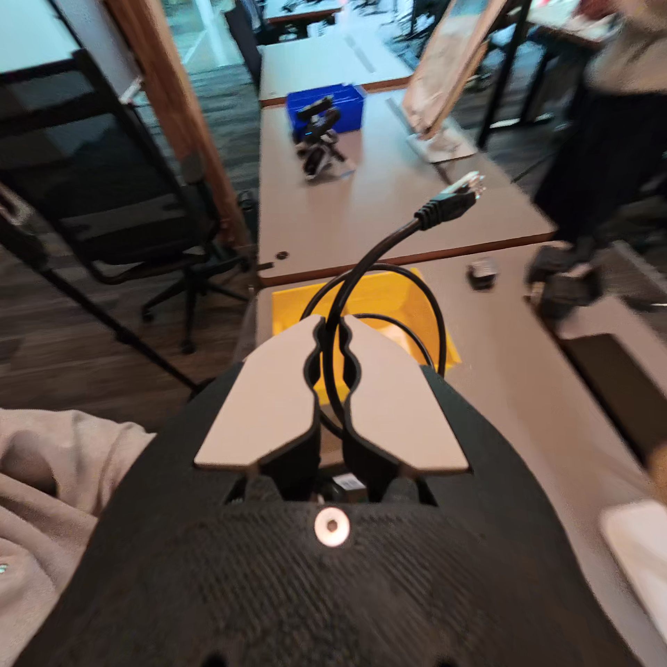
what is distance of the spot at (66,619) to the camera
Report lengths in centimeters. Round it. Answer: 4 centimeters
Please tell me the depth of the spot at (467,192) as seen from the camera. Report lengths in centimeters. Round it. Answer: 15 centimeters
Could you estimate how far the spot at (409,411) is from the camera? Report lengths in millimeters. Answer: 79 millimeters
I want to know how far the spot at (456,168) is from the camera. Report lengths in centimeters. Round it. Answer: 91 centimeters
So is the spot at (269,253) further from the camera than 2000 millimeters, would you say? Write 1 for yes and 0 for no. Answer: 0
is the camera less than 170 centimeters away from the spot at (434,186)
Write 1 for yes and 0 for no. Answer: 1
